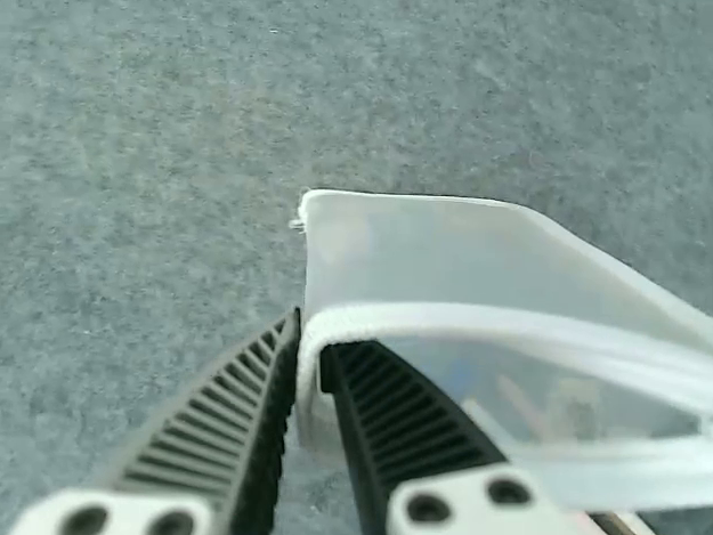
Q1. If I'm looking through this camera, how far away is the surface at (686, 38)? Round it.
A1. Its depth is about 33 cm.

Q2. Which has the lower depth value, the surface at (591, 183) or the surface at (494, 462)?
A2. It looks like the surface at (494, 462) is nearer.

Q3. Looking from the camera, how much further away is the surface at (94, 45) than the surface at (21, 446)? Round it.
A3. It's 5 cm farther away.

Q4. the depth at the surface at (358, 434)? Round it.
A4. Estimated at 9 cm.

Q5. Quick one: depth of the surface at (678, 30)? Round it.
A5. 34 cm from the camera.

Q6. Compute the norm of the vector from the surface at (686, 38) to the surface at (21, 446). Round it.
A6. Estimated: 46 cm.

